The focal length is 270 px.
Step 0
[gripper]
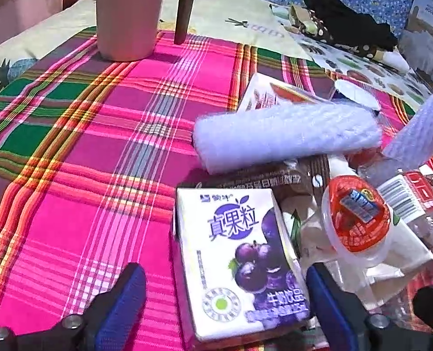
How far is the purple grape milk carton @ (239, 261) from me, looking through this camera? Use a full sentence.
The distance from the camera to the purple grape milk carton @ (239, 261) is 105 mm.
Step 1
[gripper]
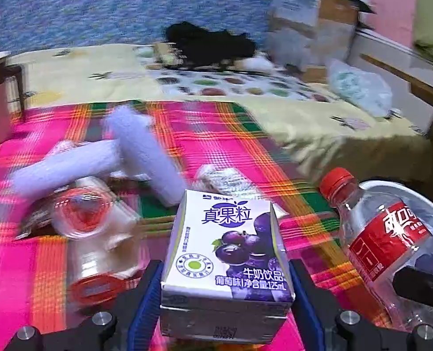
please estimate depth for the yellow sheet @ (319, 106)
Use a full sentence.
Looking through the camera, the yellow sheet @ (319, 106) is about 924 mm away.
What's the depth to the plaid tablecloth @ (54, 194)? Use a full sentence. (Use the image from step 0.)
The camera is separated from the plaid tablecloth @ (54, 194) by 148 mm.
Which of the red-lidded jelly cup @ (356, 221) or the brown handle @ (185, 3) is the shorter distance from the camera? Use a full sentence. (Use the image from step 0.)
The red-lidded jelly cup @ (356, 221) and the brown handle @ (185, 3) differ in depth, and the closer of them is the red-lidded jelly cup.
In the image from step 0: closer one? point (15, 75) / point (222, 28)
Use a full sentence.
Between point (15, 75) and point (222, 28), the one closer to the camera is point (15, 75).
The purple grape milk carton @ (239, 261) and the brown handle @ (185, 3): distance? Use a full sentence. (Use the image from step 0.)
Going straight from the purple grape milk carton @ (239, 261) to the brown handle @ (185, 3) covers 263 mm.
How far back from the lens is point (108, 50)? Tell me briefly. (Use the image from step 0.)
Point (108, 50) is at a depth of 275 mm.
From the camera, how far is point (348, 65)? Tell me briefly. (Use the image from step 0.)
The distance between the lens and point (348, 65) is 717 mm.
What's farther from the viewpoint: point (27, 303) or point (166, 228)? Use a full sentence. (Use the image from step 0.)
Seen from the camera, of point (27, 303) and point (166, 228) the further one is point (166, 228).
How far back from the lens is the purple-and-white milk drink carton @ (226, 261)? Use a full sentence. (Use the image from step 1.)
The purple-and-white milk drink carton @ (226, 261) sits 100 mm from the camera.
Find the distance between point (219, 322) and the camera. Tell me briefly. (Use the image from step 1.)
The distance from the camera to point (219, 322) is 97 mm.
